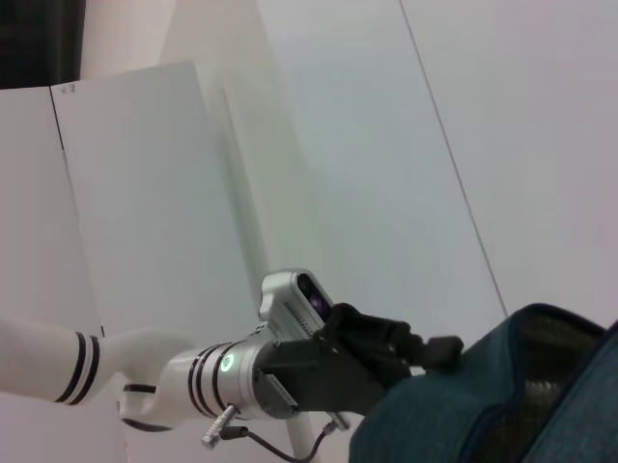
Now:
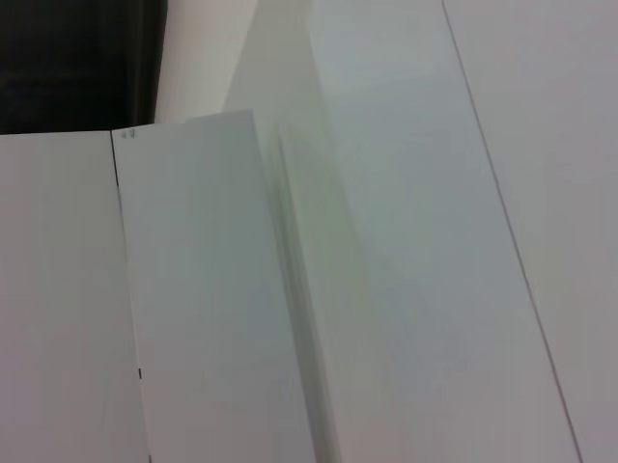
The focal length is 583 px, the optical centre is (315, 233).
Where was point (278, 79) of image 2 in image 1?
[218, 27]
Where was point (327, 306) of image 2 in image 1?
[280, 243]
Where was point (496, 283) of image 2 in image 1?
[434, 198]
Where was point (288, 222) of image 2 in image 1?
[236, 168]
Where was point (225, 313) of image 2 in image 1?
[181, 259]
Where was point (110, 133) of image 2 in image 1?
[49, 89]
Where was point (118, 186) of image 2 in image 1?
[62, 141]
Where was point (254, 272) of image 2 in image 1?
[206, 219]
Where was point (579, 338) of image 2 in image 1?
[504, 233]
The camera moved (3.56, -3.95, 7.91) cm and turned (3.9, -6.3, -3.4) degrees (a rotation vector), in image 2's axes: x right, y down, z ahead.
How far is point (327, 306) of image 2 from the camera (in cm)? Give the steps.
In image 1: (280, 243)
Lens distortion: small
Corrected for the turn = (280, 243) rotated by (-3.9, 6.3, 3.4) degrees = (342, 283)
Shift in y = 283 − 306 = -23 px
Pixels from centre = 283 − 233 = 50 px
Depth = (focal length × move down − pixels from centre × move ahead) / shift = (583 × (-3.95) − 50 × 7.91) / (-23) = (-2302.85 − 395.5) / (-23) = -2698.35 / (-23) = 117.3 cm
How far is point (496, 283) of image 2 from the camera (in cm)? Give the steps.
In image 1: (434, 198)
Lens distortion: small
Corrected for the turn = (434, 198) rotated by (-3.9, 6.3, 3.4) degrees = (503, 247)
Shift in y = 247 − 283 = -36 px
Pixels from centre = 247 − 233 = 14 px
Depth = (focal length × move down − pixels from centre × move ahead) / shift = (583 × (-3.95) − 14 × 7.91) / (-36) = (-2302.85 − 110.74) / (-36) = -2413.59 / (-36) = 67.0 cm
